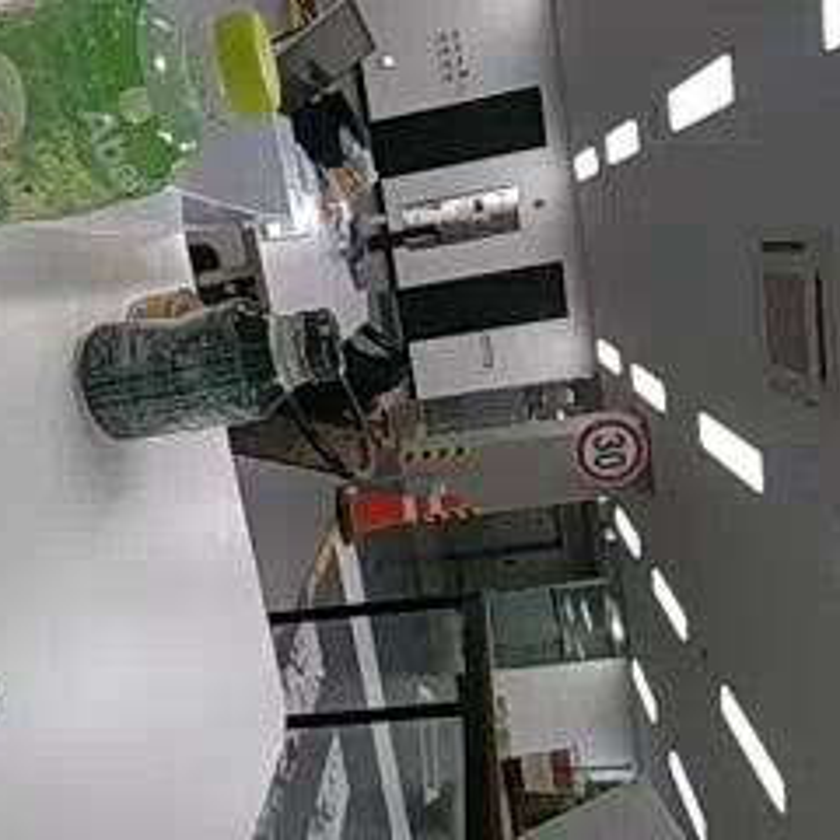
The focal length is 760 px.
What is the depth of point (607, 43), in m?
7.316
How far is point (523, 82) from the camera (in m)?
9.589
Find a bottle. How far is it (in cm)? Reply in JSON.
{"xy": [201, 372], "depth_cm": 37.7}
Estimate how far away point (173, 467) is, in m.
0.508
